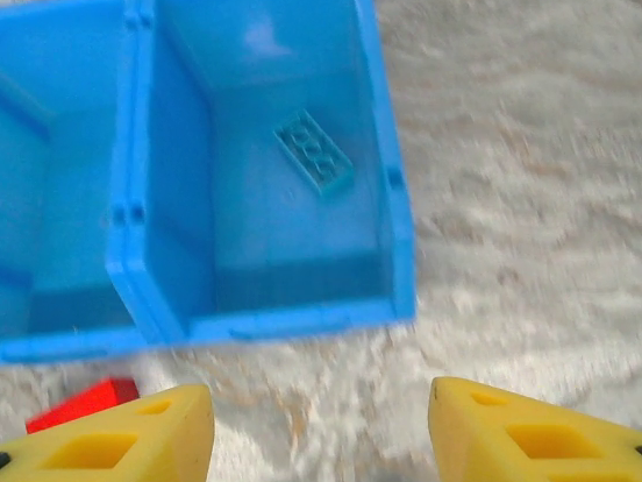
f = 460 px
> What's the camera's distance to the spot at (537, 113) (cm)? Answer in a sentence.
The depth is 36.3 cm.
> Find the distance between the spot at (194, 474) and the camera. [cm] Tell me briefly.
Depth: 8.3 cm.
> Now find how far the blue bin near (128, 241) is from the spot at (515, 307). [cm] Answer in a sentence.
My estimate is 25.6 cm.
